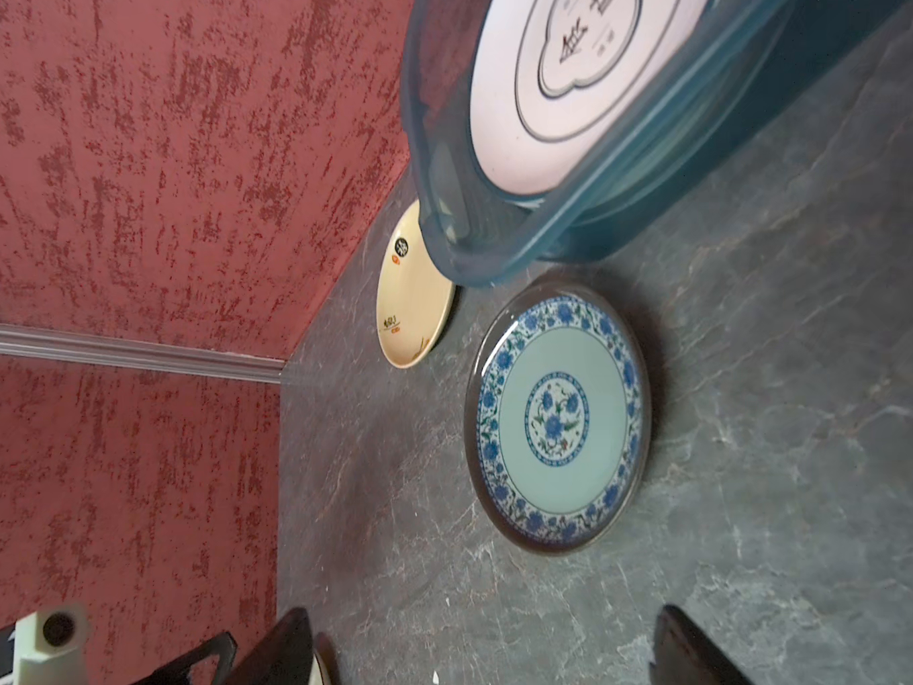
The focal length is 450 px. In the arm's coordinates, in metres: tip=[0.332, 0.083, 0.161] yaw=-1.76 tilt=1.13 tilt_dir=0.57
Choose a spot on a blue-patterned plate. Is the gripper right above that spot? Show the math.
Blue-patterned plate: at (557, 399)
Spot straight below the gripper: (782, 573)
Gap right in the image ≈ -0.110 m
Gap up in the image ≈ 0.083 m
Image right, in the arm's axes = (cos(yaw), sin(yaw)) = (cos(-1.76), sin(-1.76)) = (-0.188, -0.982)
Image up, in the arm's axes = (-sin(yaw), cos(yaw)) = (0.982, -0.188)
Move = gap right · image right + gap up · image up = -0.110 · (-0.188, -0.982) + 0.083 · (0.982, -0.188) = (0.102, 0.092) m
Goal = tip + move = (0.332, 0.083) + (0.102, 0.092) = (0.434, 0.175) m
Distance to move = √(0.102² + 0.092²) = 0.137 m
Lined up (within 0.02 m)? 0.137 ≥ 0.02, so no
